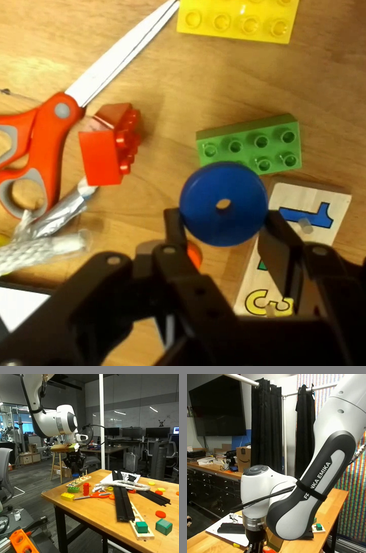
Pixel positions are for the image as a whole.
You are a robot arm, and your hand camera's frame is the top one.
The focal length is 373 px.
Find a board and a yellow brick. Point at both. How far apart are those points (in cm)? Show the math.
Board: at (316, 195), depth ≈ 25.7 cm
Yellow brick: at (235, 23), depth ≈ 20.9 cm
Gap in the image plane ≈ 11.8 cm
Depth gap = 25.7 − 20.9 = 4.8 cm
Distance = √(gap in the image plane² + depth gap²) = √(11.8² + 4.8²) = 12.7 cm
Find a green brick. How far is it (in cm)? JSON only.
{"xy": [248, 142], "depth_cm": 23.9}
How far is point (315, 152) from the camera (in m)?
0.257
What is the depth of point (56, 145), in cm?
26.2
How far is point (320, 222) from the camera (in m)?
0.264
